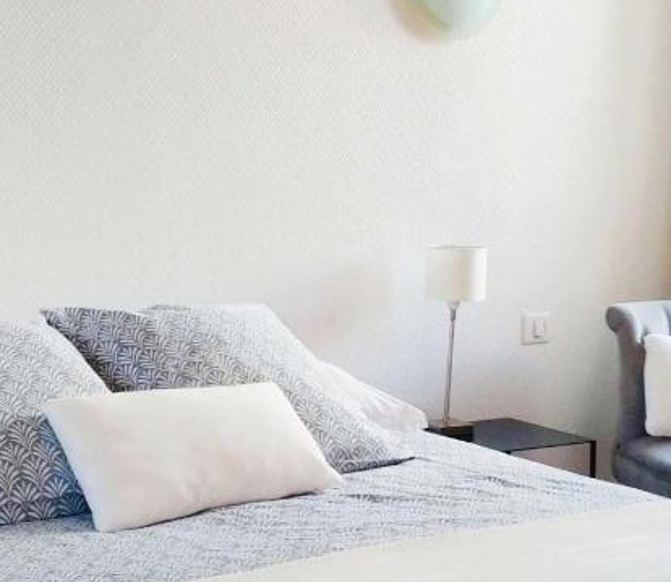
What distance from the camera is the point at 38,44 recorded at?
9.96ft

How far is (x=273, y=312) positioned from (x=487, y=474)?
87 centimetres

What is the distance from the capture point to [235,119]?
332 centimetres

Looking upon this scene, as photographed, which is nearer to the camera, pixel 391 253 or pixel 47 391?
pixel 47 391

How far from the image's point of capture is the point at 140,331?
274cm

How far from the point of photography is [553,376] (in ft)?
12.9

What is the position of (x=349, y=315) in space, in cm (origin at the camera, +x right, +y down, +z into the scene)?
(4, 7, 353)

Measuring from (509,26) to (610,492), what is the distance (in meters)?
1.70

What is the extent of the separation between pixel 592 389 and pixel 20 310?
71.4 inches

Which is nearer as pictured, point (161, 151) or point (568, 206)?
point (161, 151)

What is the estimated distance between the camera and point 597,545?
209 cm

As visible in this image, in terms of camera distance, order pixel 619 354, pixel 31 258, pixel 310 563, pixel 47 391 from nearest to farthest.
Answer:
pixel 310 563
pixel 47 391
pixel 31 258
pixel 619 354

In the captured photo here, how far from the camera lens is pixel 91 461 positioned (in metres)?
2.32

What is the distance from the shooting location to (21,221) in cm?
305

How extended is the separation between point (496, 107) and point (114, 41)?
1.16 m

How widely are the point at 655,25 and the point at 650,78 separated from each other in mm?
163

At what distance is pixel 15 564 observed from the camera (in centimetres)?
204

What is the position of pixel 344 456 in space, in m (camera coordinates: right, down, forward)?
(0.02, 0.34, 2.68)

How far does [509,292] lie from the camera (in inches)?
151

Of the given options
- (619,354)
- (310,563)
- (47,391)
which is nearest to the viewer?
(310,563)

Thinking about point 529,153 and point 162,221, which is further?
point 529,153

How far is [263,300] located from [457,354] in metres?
0.65

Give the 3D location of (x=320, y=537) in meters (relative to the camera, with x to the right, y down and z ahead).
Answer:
(-0.02, 0.40, 2.17)
